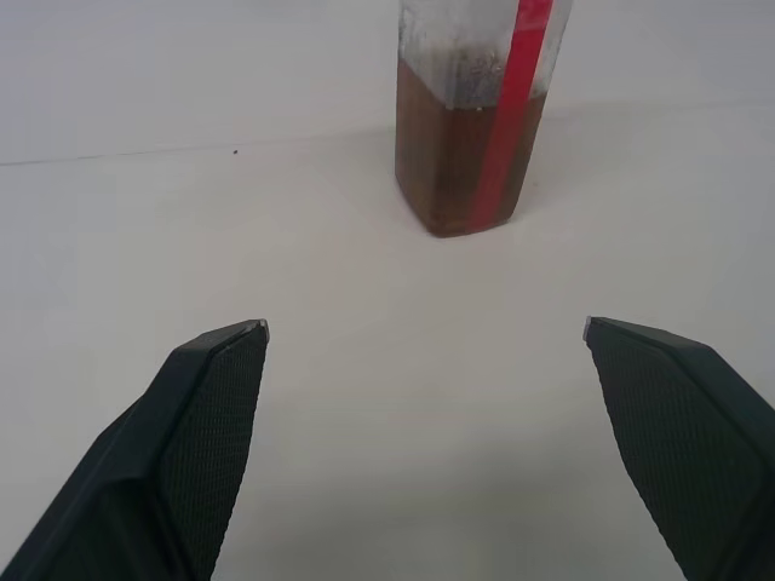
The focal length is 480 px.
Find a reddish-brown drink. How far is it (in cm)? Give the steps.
Location: (452, 164)
Opposite edges: (397, 116), (541, 119)
Span in the image = √((541 - 397)² + (119 - 116)²) = 144 px
True span ≈ 5.5 cm
Distance from the camera = focal length · true span / span in the image = 480 · 5.5 / 144 = 18.3 cm
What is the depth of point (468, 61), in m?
0.142
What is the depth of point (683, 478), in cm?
7.1
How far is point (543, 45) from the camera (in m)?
0.144
